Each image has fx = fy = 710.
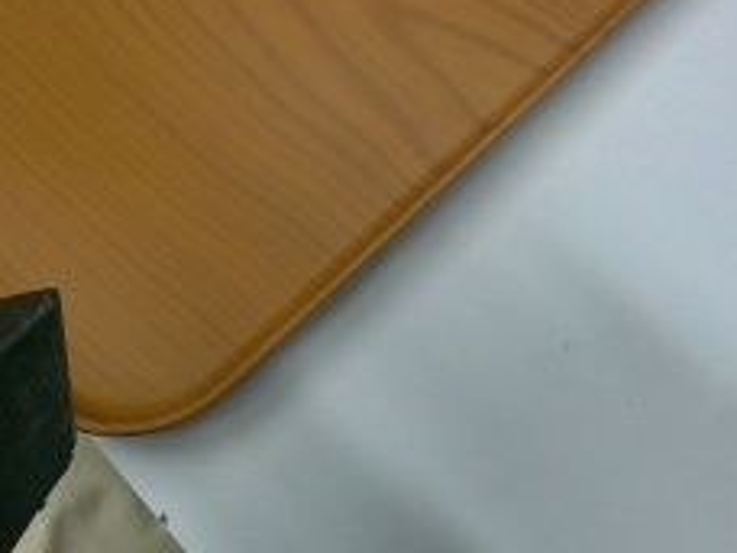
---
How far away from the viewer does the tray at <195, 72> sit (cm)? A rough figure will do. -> ~20 cm
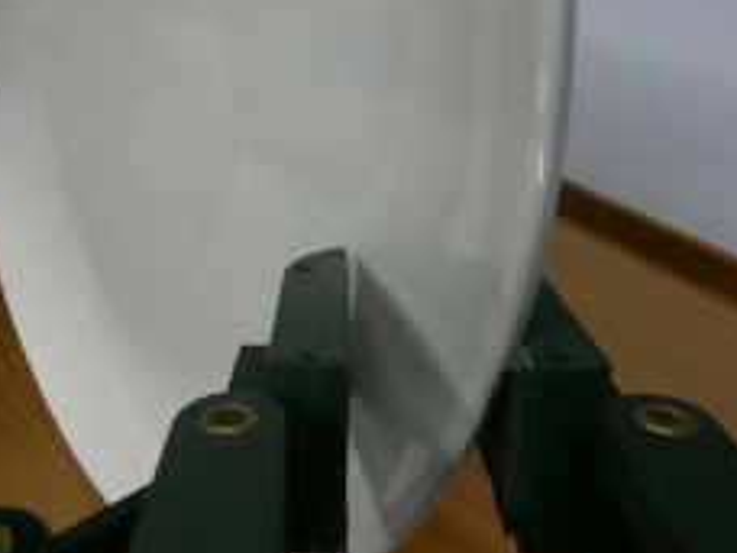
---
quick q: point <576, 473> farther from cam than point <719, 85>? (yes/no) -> no
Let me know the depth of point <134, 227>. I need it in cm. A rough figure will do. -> ~18 cm
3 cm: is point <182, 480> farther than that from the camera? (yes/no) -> yes
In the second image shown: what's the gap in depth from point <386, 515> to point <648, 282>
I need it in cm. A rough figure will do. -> ~13 cm
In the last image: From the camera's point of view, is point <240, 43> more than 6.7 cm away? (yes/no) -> yes
